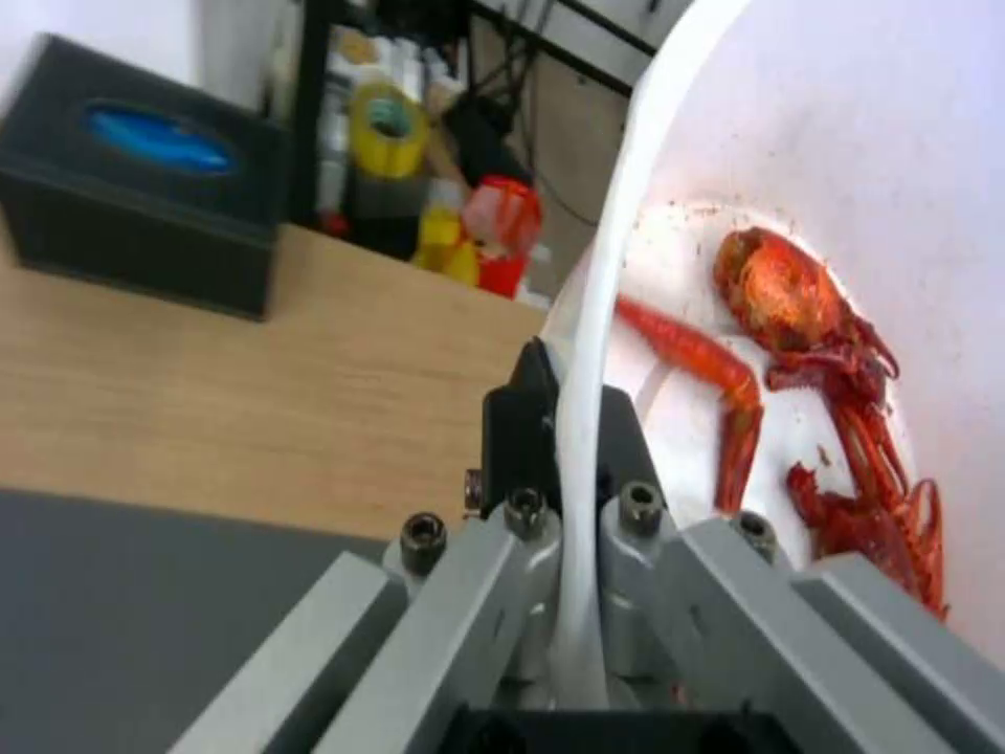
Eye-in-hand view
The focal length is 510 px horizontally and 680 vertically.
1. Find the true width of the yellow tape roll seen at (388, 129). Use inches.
Around 4.9 in, I'd say.
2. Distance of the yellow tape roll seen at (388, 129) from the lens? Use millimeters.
850 mm from the camera.
